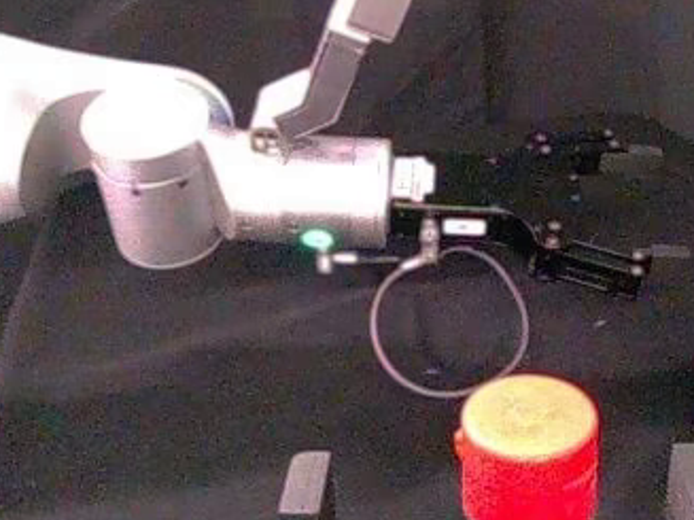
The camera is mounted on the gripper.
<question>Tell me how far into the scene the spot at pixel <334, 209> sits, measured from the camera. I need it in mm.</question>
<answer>Its depth is about 408 mm.</answer>
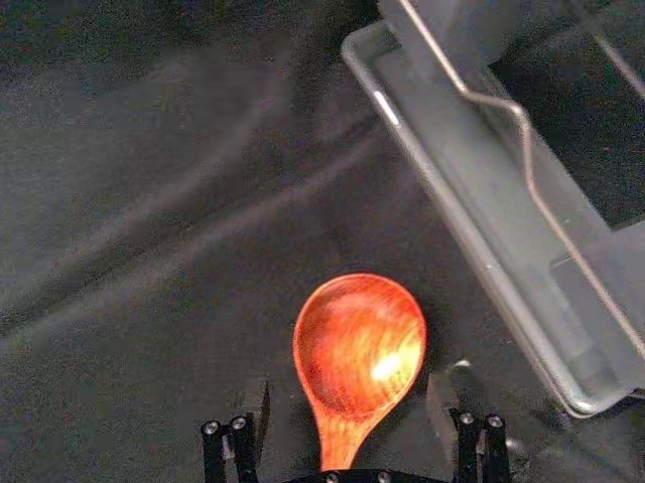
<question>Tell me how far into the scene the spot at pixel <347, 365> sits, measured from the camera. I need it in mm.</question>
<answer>Its depth is about 188 mm.</answer>
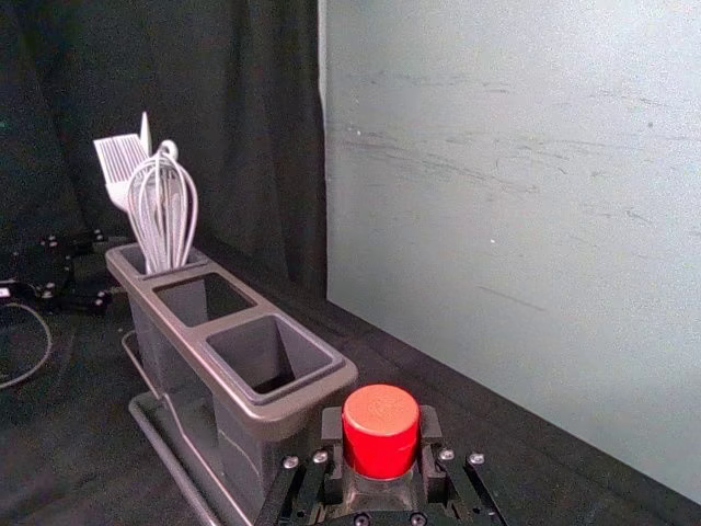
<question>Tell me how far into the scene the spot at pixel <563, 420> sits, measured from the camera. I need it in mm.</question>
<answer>Its depth is about 739 mm.</answer>
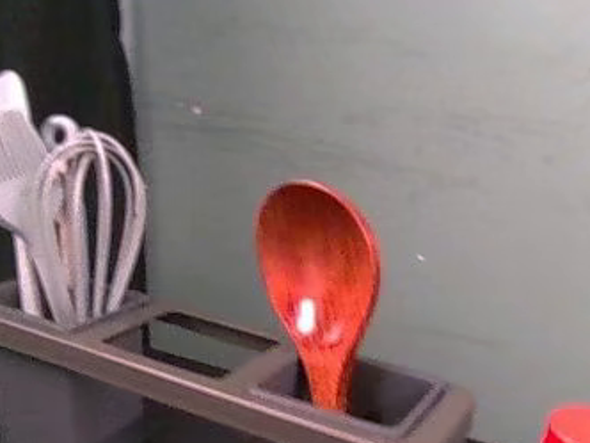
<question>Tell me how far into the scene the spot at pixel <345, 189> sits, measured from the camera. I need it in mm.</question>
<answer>Its depth is about 865 mm.</answer>
